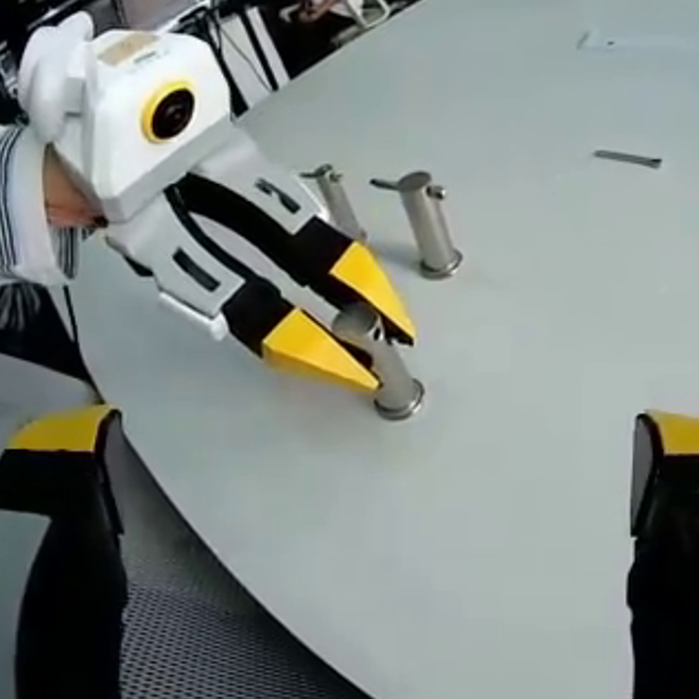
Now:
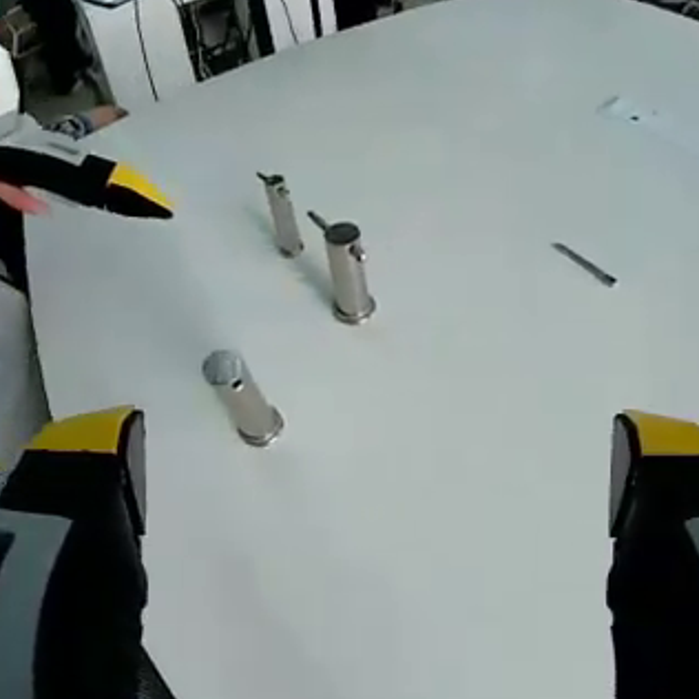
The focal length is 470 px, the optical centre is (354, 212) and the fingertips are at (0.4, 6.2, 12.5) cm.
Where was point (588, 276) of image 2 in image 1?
[635, 166]
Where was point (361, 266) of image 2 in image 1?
[440, 208]
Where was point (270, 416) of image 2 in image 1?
[411, 386]
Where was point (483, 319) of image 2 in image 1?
[563, 228]
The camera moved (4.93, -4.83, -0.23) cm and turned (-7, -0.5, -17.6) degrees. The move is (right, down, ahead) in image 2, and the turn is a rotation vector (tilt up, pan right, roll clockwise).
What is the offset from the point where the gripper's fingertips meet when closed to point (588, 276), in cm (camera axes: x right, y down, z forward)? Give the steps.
In image 1: (635, 166)
Lens distortion: noticeable, but triangulation still works here
Without the rotation = (635, 166) rotated by (7, 0.5, 17.6) degrees = (652, 197)
Shift in y = 197 - 276 = -79 px
Pixels from centre = 197 - 212 = -15 px
Depth = (focal length · move down - pixels from centre · move ahead) / shift = (470 · (-4.83) - (-15) · (-0.23)) / (-79) = (-2270.1 - 3.45) / (-79) = -2273.55 / (-79) = 28.8 cm
Right of the camera ≈ 15.8 cm
Down from the camera ≈ 4.3 cm
From the fingertips = (right, down, depth) - fingertips = (15.8, 4.3, 28.8) - (0.4, 6.2, 12.5) = (15.4, -1.9, 16.3) cm
Between the fingers? no
